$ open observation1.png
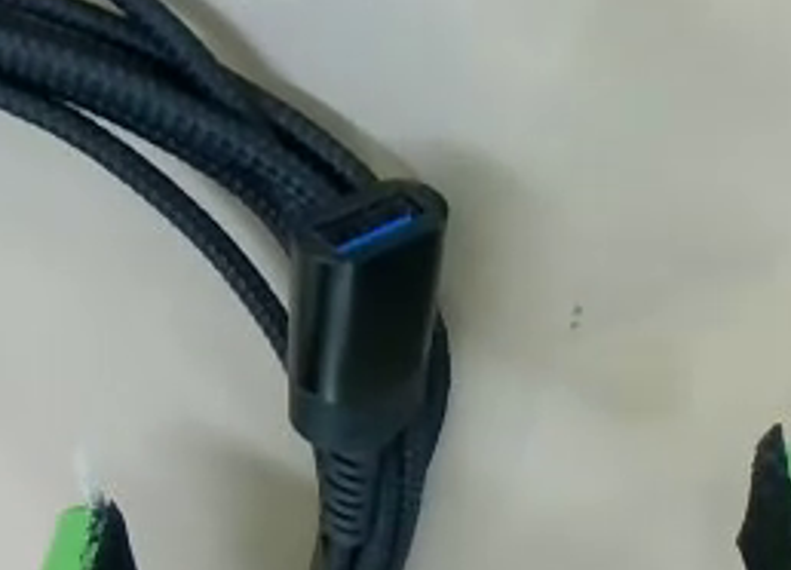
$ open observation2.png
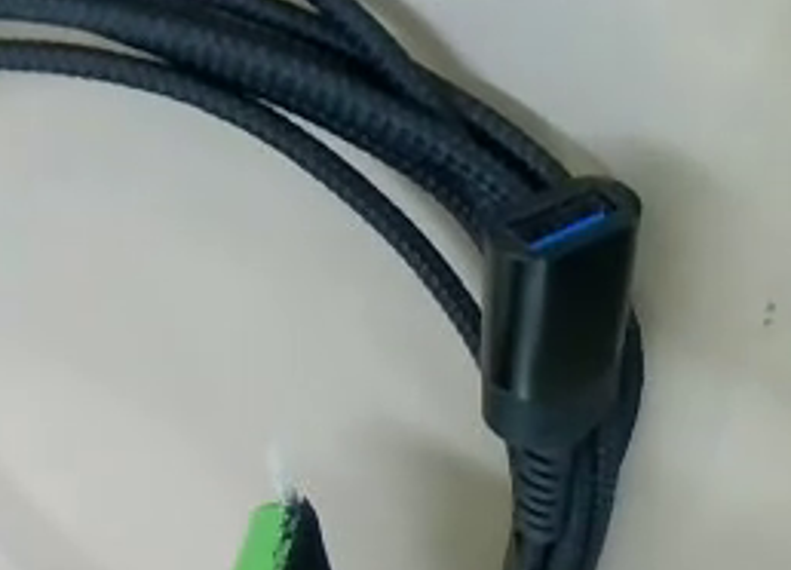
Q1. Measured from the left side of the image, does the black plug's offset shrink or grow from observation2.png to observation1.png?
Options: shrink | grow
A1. shrink

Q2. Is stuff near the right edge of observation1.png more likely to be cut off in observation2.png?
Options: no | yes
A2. yes

